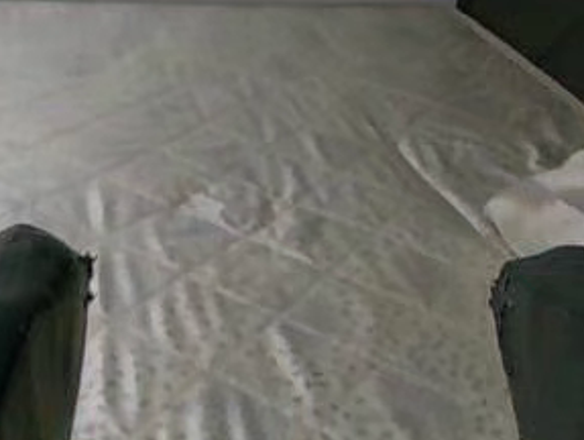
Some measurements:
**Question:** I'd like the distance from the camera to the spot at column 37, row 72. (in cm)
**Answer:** 109.5

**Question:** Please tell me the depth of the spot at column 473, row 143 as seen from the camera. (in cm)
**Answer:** 106.8

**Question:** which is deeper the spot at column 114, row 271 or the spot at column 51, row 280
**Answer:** spot at column 114, row 271

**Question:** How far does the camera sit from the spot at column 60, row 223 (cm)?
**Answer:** 79.6

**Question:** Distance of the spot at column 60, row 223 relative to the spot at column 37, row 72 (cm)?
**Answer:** 37.8

